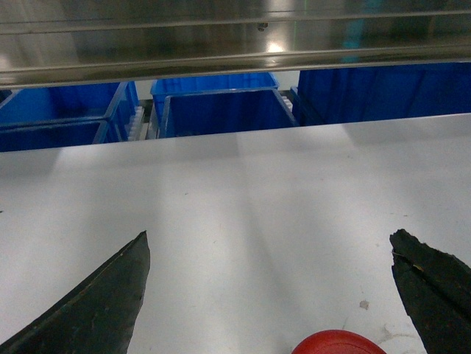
| the red button lateral displacement | right: 0.04 m |
| TCP vertical move in camera frame for the red button | down |
